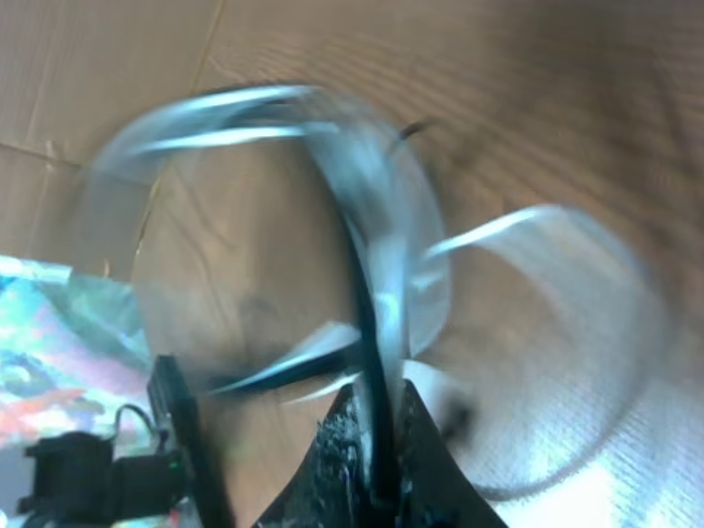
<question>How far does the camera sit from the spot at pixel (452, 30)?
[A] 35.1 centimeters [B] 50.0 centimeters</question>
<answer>[A] 35.1 centimeters</answer>
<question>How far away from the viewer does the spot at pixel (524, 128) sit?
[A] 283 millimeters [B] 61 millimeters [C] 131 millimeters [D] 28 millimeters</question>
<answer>[A] 283 millimeters</answer>
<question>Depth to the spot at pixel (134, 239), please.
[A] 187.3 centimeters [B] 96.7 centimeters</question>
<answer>[B] 96.7 centimeters</answer>
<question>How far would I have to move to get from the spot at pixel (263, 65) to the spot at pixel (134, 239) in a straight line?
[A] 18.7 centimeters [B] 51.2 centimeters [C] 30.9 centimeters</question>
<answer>[B] 51.2 centimeters</answer>
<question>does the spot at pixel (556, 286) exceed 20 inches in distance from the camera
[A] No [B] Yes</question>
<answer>[A] No</answer>
